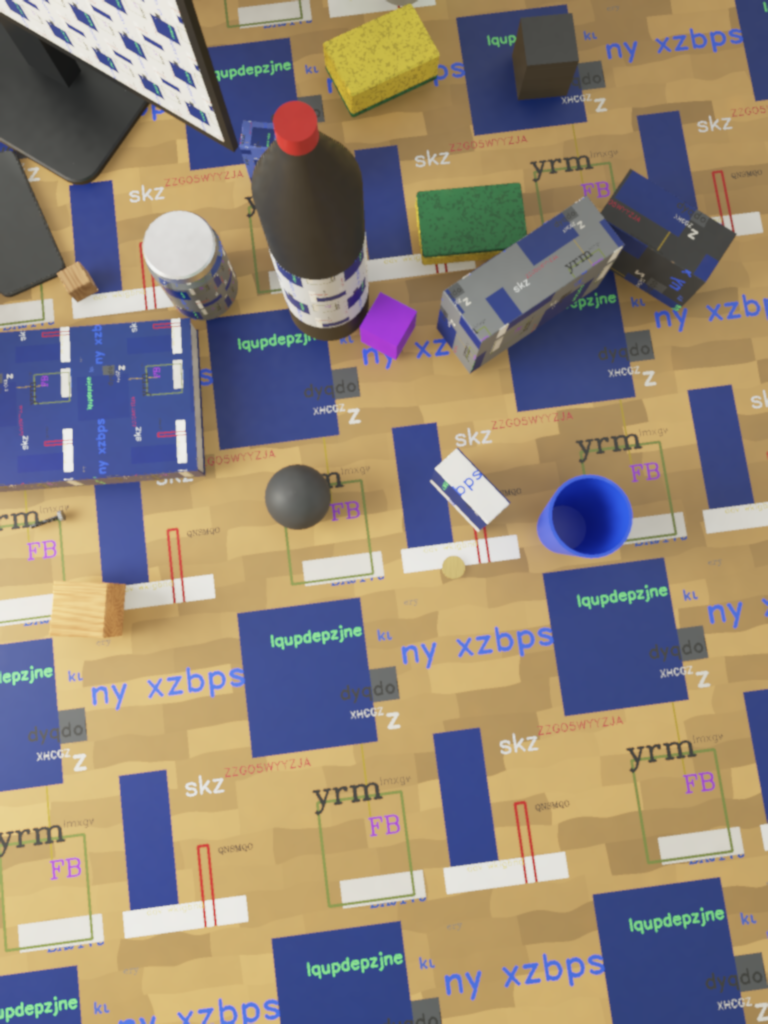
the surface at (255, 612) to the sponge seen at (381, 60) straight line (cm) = 60.8
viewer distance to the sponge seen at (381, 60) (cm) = 81.8
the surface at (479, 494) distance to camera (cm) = 72.1
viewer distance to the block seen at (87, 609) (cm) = 73.3
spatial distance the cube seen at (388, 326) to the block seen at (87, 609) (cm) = 41.0
